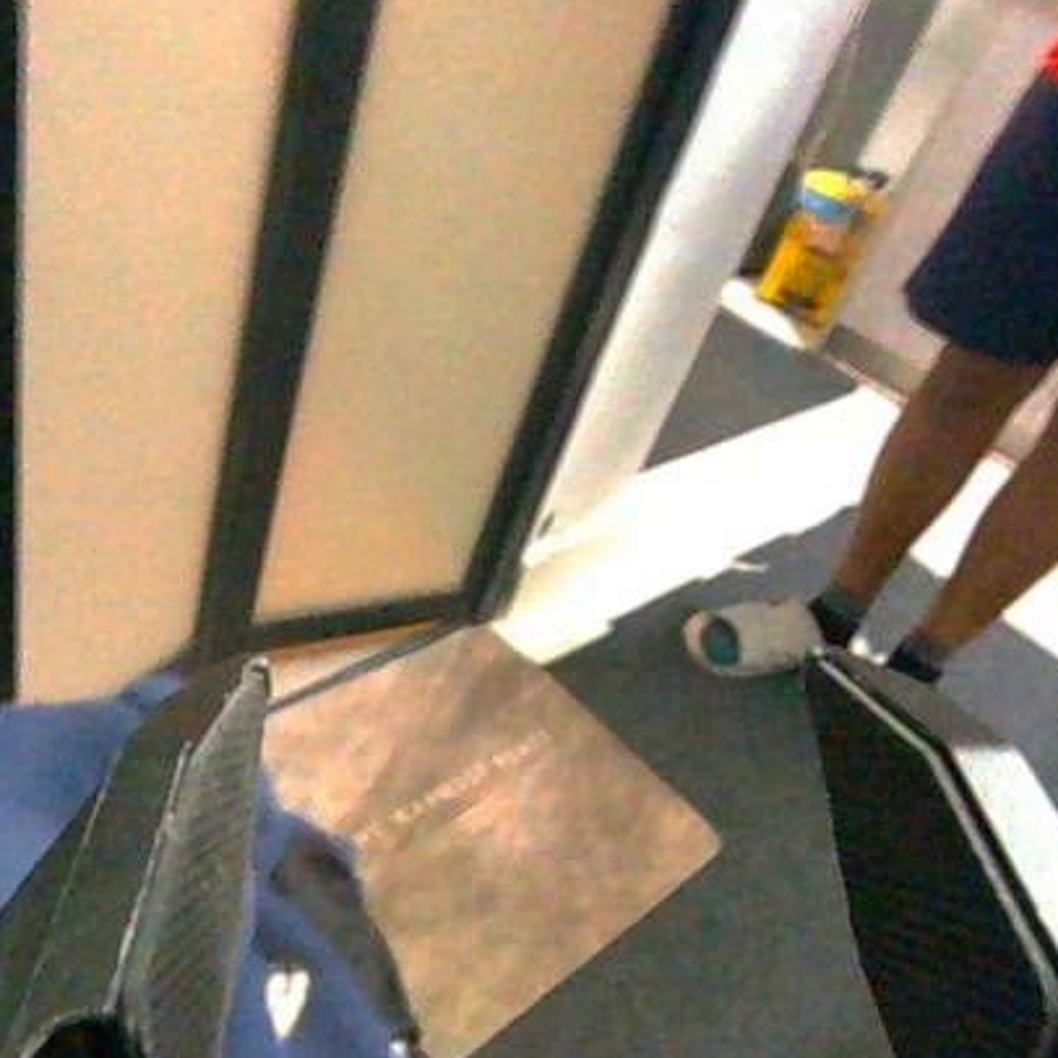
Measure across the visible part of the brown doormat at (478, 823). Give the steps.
True size ≈ 35.4 cm
Endpoints: (363, 676), (586, 962)
Size in the image = √((586 − 363)² + (962 − 676)²) = 363 px
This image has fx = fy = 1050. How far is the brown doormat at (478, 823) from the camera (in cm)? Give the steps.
Distance from the camera = focal length × true size ÷ size in the image = 1050 × 35.4 ÷ 363 = 102.4 cm
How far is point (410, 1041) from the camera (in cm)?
29.1
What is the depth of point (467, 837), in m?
0.98
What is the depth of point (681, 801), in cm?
107.7
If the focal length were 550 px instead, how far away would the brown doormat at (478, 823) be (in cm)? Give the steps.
Distance from the camera = focal length × true size ÷ size in the image = 550 × 35.4 ÷ 363 = 53.6 cm
